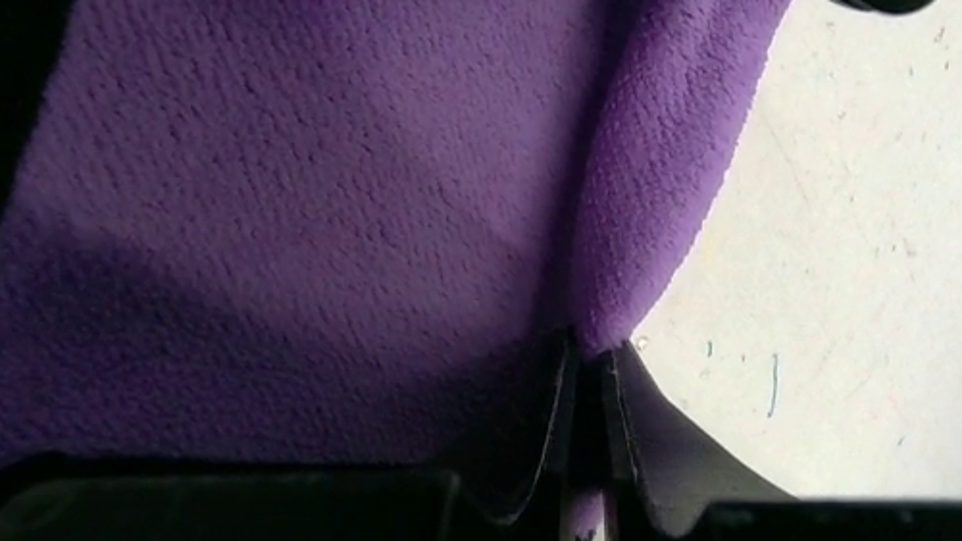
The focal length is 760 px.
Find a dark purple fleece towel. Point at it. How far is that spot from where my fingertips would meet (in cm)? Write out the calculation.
Where the fingertips would meet: pixel (587, 353), depth ≈ 14.9 cm
Dark purple fleece towel: pixel (397, 97), depth ≈ 13.3 cm
Ahead = object depth − fingertip depth = 13.3 − 14.9 = -1.6 cm
Right of the fingertips ≈ -3.3 cm
Down from the fingertips ≈ -4.7 cm
Distance = √(ahead² + right² + down²) = √((-1.6)² + (-3.3)² + (-4.7)²) = 6.0 cm
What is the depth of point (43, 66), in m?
0.101
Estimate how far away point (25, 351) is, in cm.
10.9
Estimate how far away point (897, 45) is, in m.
0.244
